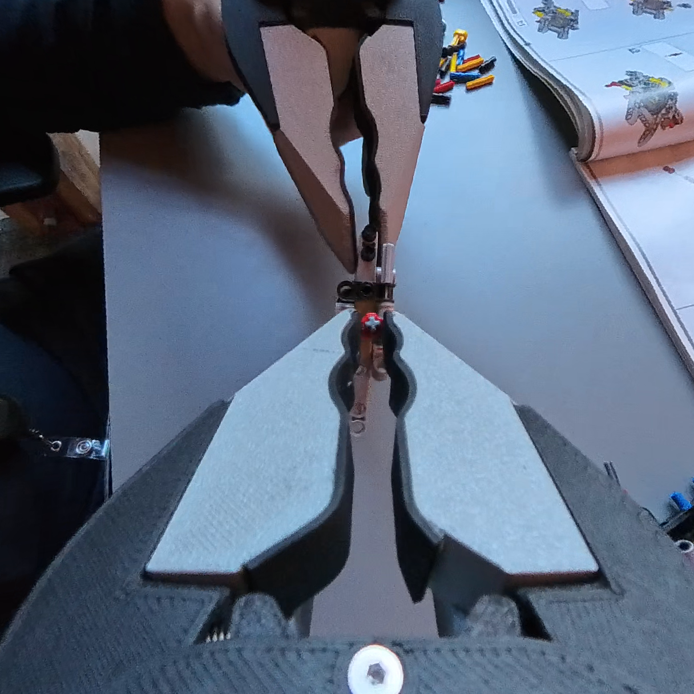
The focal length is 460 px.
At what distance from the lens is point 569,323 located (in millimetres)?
272

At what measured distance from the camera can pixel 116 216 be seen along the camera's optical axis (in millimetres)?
330

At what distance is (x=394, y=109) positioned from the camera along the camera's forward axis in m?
0.196

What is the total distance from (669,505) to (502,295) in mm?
145

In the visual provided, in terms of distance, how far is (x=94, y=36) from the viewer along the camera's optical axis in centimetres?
30.5

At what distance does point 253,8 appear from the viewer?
192 mm

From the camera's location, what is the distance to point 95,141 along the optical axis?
139.7 cm

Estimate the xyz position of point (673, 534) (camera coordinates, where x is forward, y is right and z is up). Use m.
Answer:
(0.203, 0.154, -0.088)

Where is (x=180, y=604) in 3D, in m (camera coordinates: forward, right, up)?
(0.061, -0.021, -0.034)

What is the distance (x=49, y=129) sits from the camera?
37.4 centimetres

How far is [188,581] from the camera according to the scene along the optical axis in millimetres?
64

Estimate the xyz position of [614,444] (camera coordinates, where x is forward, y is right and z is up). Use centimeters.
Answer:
(24.0, 14.7, -5.3)

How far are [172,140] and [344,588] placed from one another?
0.330 metres

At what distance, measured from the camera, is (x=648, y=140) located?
0.300 meters
